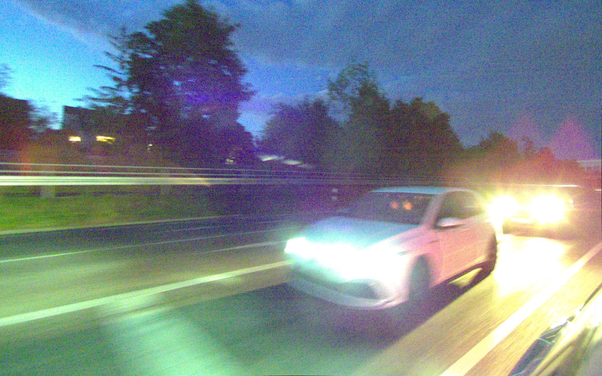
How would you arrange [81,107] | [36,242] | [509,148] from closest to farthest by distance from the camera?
[36,242], [81,107], [509,148]

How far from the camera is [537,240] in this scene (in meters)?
8.24

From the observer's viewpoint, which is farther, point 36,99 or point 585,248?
point 36,99

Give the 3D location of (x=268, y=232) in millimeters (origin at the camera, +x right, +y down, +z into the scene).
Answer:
(-858, 1402, 9418)

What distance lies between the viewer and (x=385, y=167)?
29676 millimetres

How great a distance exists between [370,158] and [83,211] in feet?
73.5

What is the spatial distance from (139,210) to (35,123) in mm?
24320

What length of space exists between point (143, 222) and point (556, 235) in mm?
13216

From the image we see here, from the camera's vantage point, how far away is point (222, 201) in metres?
14.7

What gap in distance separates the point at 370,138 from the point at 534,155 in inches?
2192

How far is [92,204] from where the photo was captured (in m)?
11.6

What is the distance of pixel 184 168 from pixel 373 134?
17.9 m

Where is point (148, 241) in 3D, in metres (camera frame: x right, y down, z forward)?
(-3.79, 1.41, 7.93)

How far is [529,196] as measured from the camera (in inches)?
442

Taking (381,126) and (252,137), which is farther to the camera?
(252,137)

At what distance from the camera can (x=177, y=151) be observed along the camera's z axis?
17.2 metres

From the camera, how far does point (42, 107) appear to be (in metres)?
28.5

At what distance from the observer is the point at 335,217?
486cm

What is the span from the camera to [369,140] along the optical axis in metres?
29.6

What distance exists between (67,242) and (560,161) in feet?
306

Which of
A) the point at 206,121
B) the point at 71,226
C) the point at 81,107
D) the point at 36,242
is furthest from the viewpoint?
the point at 206,121

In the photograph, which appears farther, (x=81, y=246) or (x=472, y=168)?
(x=472, y=168)

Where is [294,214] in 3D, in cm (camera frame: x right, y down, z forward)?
(-11, 138, 1481)
